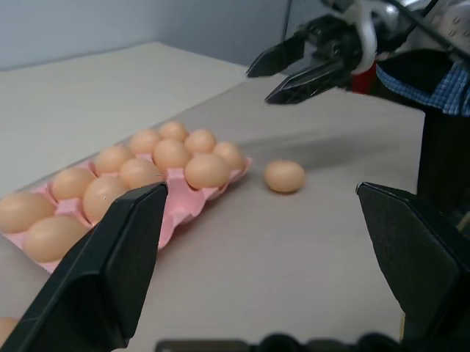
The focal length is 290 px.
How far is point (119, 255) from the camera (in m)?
0.063
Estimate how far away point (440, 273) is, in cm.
6.3
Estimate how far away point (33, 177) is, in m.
0.327
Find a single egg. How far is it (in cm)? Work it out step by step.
Position in the image: (283, 176)
Edge pixels: (263, 176), (305, 176)
Apparent size = 305 - 263 = 42 px
Physical size ≈ 4.8 cm
Distance = focal length × physical size / apparent size = 290 × 4.8 / 42 = 33.1 cm
